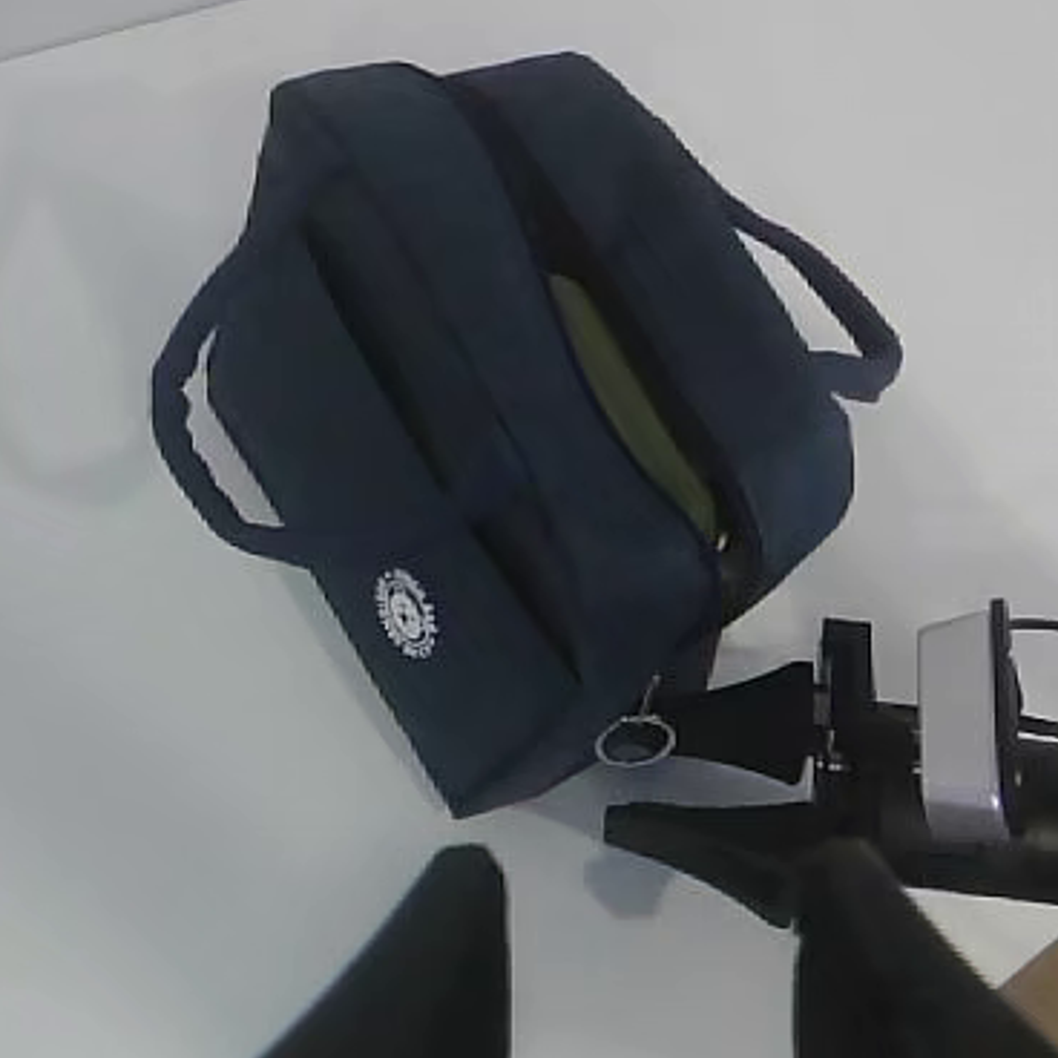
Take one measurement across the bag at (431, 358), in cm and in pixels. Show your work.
True size ~ 21.4 cm
Endpoints: (251, 206), (734, 614)
Size in the image = sqrt((734 - 251)**2 + (614 - 206)**2) = 632 px
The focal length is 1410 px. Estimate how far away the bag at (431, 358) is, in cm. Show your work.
Distance = focal length * true size / size in the image = 1410 * 21.4 / 632 = 47.7 cm
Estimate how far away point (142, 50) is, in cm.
67.2
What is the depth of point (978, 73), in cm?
84.8
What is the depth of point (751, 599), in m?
0.479
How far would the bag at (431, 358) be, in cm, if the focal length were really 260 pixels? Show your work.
Distance = focal length * true size / size in the image = 260 * 21.4 / 632 = 8.8 cm
